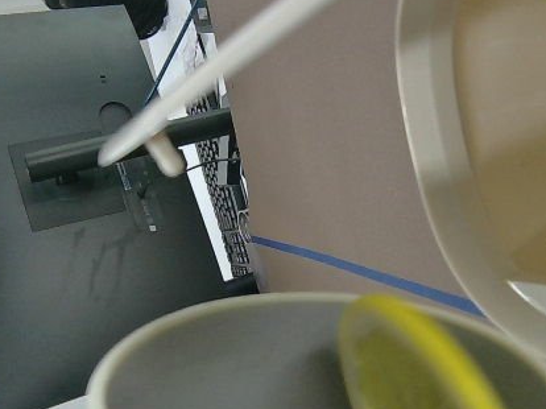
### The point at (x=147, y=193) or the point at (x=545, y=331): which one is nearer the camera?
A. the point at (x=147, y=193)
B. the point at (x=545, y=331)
B.

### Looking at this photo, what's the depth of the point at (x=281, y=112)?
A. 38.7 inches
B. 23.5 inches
B.

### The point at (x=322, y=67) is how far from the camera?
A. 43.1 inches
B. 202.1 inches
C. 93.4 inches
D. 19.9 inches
D.

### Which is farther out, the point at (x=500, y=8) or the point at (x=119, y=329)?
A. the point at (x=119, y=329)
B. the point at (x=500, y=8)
A.

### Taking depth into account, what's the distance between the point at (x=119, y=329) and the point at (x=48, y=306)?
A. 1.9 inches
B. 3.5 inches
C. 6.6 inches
B.

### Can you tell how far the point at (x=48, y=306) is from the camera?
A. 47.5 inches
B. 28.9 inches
B.

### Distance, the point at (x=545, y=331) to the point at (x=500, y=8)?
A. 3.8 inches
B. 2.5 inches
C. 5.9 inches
A.

